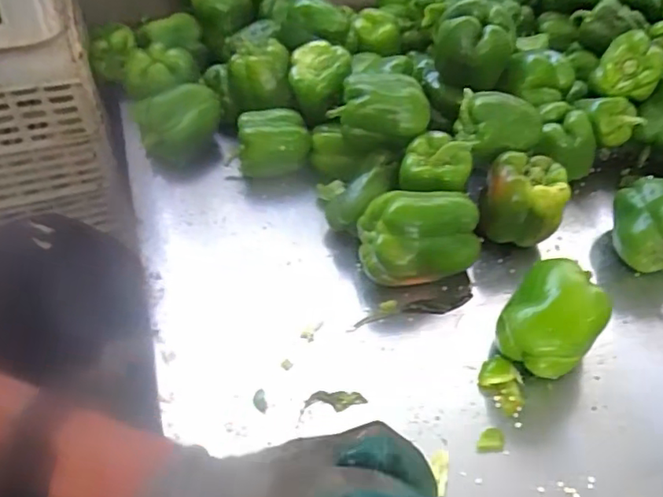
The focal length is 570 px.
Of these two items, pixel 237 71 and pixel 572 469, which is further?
pixel 237 71

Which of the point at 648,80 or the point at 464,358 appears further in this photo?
the point at 648,80

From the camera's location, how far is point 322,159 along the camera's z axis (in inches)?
28.79

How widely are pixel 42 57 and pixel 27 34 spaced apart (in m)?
0.03

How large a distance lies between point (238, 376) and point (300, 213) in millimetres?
242

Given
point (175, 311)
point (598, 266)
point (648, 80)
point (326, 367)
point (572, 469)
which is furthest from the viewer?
point (648, 80)

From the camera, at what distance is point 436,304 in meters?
0.60

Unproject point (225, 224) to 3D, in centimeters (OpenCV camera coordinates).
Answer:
(-12.3, -2.7, 69.1)

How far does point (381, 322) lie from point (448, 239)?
110 mm

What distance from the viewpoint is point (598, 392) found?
1.704 feet

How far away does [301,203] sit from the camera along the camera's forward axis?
71.8cm

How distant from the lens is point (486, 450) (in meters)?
0.48

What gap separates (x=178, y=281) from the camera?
0.62 metres

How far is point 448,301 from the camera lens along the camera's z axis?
0.60 meters

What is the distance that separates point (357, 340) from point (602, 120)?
441 millimetres

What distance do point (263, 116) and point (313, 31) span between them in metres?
0.17

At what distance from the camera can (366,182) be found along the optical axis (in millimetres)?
642

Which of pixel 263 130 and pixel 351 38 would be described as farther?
pixel 351 38

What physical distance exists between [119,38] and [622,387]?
0.77 meters

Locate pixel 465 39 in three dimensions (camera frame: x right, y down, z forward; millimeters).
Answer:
(164, -252, 704)

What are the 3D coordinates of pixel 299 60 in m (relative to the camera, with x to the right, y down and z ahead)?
(-0.038, -0.234, 0.743)

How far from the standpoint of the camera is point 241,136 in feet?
2.39

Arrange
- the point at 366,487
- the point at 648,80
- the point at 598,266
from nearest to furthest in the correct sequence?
1. the point at 366,487
2. the point at 598,266
3. the point at 648,80
